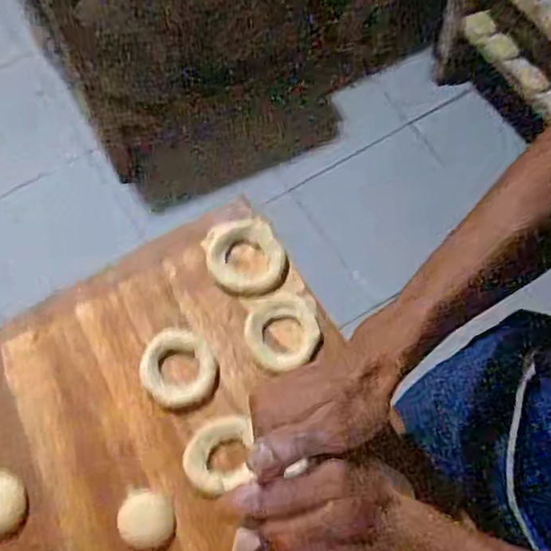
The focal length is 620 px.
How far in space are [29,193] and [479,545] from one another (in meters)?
1.63

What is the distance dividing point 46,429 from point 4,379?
5.6 cm

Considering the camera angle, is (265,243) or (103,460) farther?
(265,243)

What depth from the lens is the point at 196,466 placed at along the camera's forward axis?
46.9 centimetres

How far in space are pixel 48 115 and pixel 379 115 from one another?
2.857 ft

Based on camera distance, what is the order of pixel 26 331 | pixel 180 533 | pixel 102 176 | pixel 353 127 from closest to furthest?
pixel 180 533 → pixel 26 331 → pixel 353 127 → pixel 102 176

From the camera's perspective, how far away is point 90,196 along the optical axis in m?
1.86

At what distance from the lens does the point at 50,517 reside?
0.46 m

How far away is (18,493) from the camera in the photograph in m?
0.47

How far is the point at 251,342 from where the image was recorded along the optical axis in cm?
50.5

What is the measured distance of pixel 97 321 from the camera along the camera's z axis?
52.1cm

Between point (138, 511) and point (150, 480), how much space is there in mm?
24

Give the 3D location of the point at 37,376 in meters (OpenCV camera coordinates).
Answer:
(-0.195, 0.083, 0.503)

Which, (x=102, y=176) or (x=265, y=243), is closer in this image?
(x=265, y=243)

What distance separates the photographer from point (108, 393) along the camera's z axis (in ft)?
1.65

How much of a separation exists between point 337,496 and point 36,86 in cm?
161.0

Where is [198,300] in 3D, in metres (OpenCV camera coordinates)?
(-0.065, 0.022, 0.527)

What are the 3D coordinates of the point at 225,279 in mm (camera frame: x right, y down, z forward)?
(-42, 4, 530)

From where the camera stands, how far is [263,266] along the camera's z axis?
53.1 centimetres

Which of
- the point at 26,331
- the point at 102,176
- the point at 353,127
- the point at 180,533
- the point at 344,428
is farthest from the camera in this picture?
the point at 102,176

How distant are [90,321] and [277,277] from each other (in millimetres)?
161

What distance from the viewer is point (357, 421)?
0.36 metres

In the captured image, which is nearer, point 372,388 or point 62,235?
point 372,388
